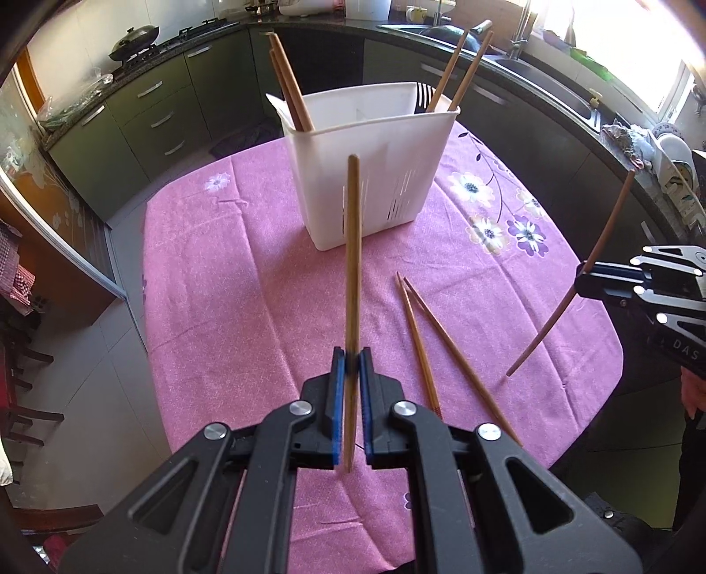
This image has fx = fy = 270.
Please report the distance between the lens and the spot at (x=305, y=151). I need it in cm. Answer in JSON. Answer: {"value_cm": 16.8}
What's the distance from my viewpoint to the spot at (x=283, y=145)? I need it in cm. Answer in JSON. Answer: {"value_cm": 38.2}
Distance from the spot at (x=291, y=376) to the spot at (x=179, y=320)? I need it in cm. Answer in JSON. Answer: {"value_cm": 14.4}
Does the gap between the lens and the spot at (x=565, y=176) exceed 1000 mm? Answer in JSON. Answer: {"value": false}
